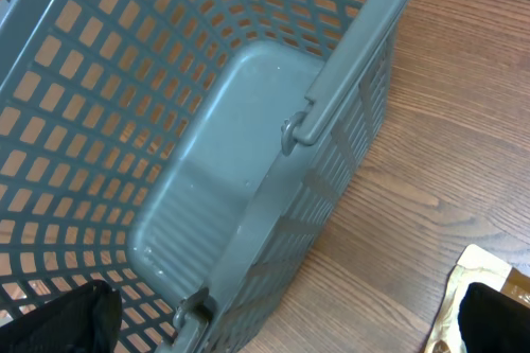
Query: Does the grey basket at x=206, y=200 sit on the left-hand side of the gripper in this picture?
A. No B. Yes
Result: B.
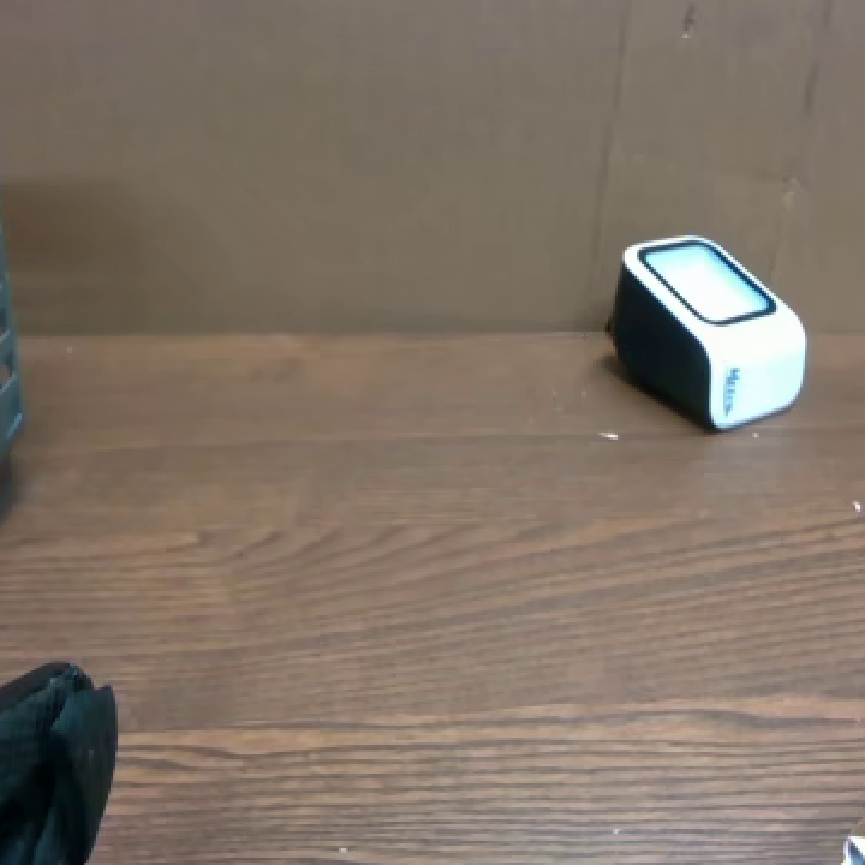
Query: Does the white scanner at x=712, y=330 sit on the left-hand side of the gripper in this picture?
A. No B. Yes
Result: A.
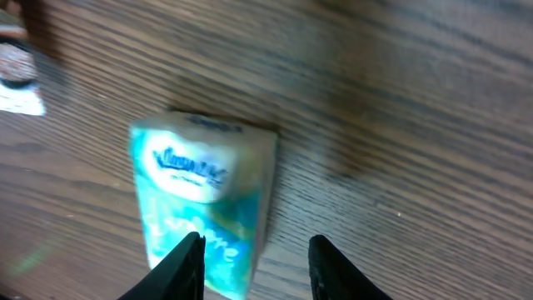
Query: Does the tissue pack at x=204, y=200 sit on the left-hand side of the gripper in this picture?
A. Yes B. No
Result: A.
